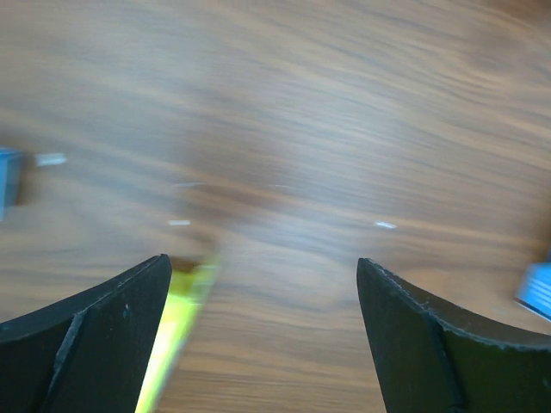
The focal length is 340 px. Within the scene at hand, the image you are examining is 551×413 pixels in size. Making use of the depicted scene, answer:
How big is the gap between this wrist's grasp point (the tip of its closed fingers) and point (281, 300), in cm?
11.8

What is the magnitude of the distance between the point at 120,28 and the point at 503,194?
0.980ft

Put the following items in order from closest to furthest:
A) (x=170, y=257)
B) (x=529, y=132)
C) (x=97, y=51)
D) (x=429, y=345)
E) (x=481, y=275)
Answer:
(x=429, y=345) < (x=97, y=51) < (x=170, y=257) < (x=529, y=132) < (x=481, y=275)

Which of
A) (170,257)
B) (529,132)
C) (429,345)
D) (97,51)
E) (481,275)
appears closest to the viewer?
(429,345)

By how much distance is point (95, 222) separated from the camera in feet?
0.726

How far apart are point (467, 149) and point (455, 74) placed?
56 mm

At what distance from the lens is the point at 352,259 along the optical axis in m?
0.258

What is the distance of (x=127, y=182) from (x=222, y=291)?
0.330 feet

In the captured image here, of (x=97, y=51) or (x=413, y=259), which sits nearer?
(x=97, y=51)

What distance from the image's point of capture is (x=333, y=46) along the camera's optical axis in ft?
0.721

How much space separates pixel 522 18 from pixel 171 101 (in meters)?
0.251

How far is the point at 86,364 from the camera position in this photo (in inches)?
3.27

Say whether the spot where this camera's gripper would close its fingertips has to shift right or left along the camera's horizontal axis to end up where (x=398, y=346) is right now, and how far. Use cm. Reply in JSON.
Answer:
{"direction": "right", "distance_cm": 4.3}

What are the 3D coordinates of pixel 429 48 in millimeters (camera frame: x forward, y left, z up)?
(230, -102, 111)

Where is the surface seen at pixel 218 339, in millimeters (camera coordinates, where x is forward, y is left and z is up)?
(255, 48, -99)

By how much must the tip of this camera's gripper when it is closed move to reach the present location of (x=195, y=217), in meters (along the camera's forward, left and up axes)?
(0.083, 0.050, 0.019)

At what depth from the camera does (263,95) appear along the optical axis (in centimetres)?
22.0

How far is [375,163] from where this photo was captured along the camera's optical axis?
0.798ft

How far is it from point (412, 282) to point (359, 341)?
0.215 feet

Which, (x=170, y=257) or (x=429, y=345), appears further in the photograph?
(x=170, y=257)

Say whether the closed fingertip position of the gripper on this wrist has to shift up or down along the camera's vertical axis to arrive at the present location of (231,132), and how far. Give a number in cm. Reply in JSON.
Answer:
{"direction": "up", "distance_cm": 7.5}

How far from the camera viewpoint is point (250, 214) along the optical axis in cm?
23.7

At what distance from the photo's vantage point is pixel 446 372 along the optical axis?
0.071m

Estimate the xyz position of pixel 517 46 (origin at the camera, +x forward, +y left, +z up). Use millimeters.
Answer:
(240, -171, 118)

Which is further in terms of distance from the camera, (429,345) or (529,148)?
(529,148)

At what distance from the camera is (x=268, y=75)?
0.713ft

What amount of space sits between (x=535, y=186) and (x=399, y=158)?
0.409 feet
